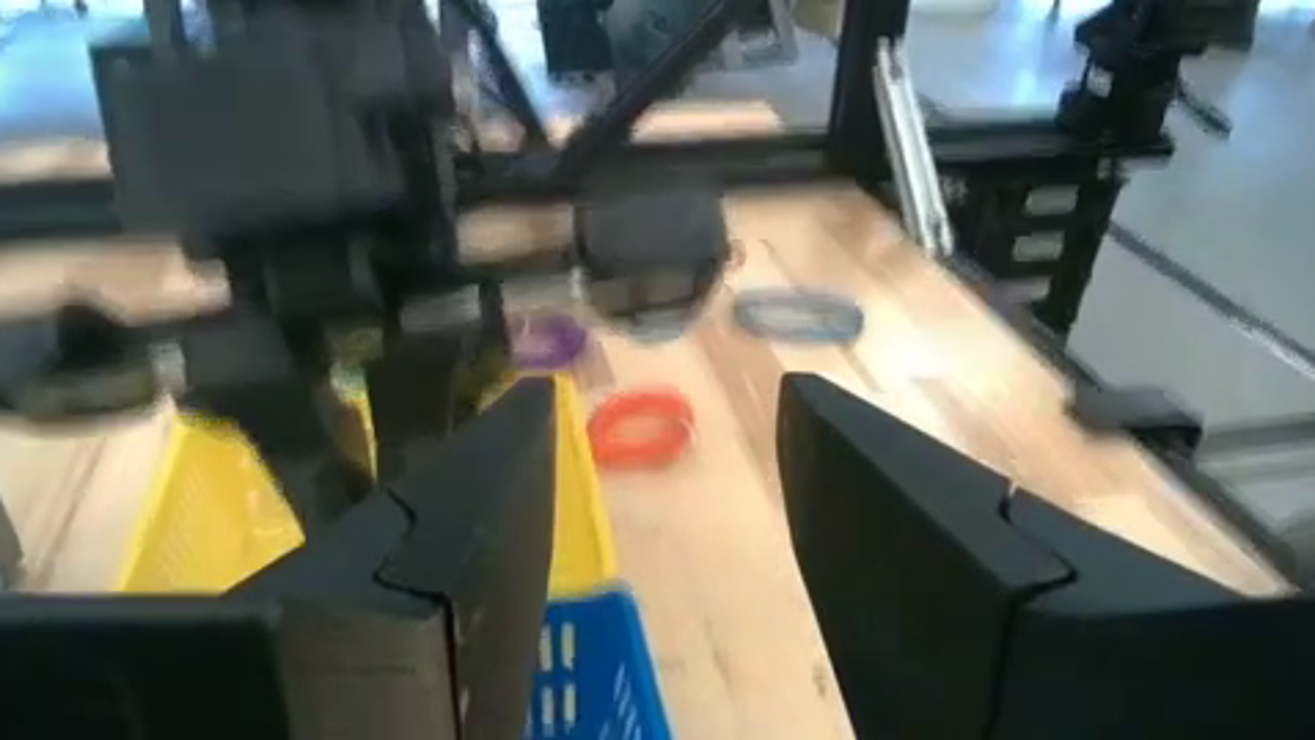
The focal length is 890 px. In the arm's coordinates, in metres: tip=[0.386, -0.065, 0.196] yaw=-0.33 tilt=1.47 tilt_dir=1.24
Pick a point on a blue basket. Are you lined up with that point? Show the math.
Blue basket: at (595, 691)
Where the gripper would land, going straight down: below the image
Offset right in the image ≈ -0.012 m
Offset up in the image ≈ 0.100 m
Image right, in the arm's axes = (cos(yaw), sin(yaw)) = (cos(-0.33), sin(-0.33)) = (0.946, -0.324)
Image up, in the arm's axes = (-sin(yaw), cos(yaw)) = (0.324, 0.946)
Move = offset right × image right + offset up × image up = -0.012 × (0.946, -0.324) + 0.100 × (0.324, 0.946) = (0.021, 0.098) m
New position = tip + move = (0.386, -0.065) + (0.021, 0.098) = (0.407, 0.033) m
Length of the move = √(0.021² + 0.098²) = 0.100 m
Lined up (within 0.02 m)? 0.100 ≥ 0.02, so no
